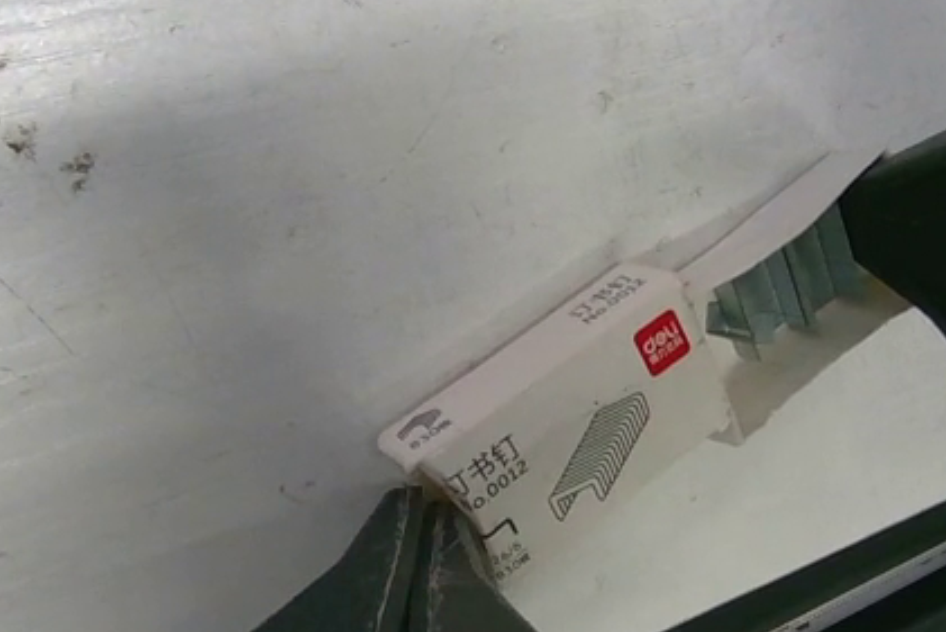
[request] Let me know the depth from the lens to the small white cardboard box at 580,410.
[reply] 13.9 cm
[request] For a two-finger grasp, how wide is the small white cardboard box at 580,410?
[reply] 3.1 cm
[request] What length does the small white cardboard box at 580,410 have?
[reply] 5.0 cm
